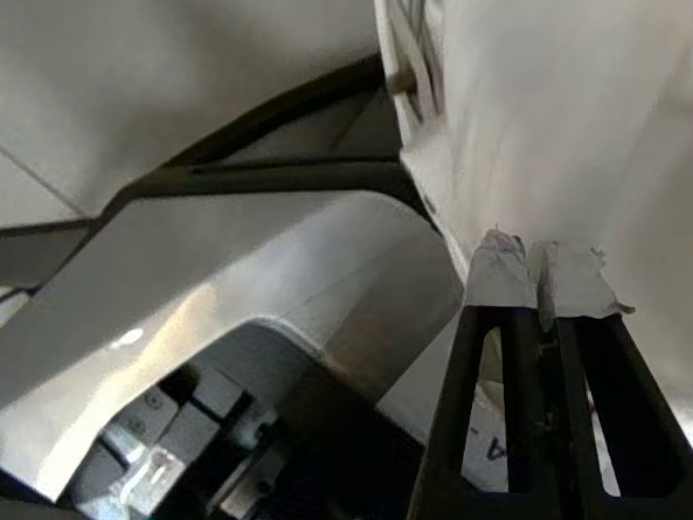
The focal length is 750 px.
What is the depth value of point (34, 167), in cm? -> 74.1
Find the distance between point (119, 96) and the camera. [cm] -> 67.9
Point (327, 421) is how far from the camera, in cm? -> 40.0
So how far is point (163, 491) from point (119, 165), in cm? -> 31.5
